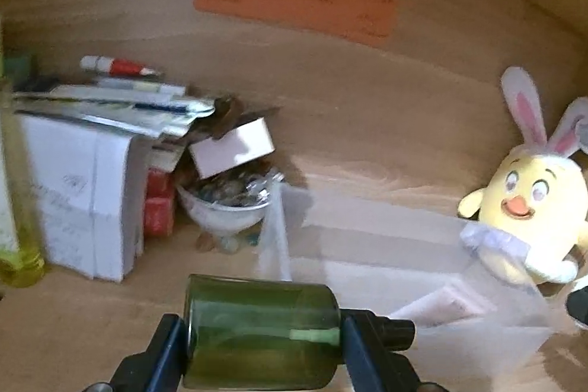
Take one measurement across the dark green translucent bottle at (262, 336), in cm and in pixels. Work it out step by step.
Actual size ≈ 3.8 cm
Edges: (261, 391), (264, 280)
Size in pixels = √((264 - 261)² + (391 - 280)²) = 111 px
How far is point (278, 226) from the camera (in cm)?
27.1
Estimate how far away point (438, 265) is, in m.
0.392
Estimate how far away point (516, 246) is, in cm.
34.0
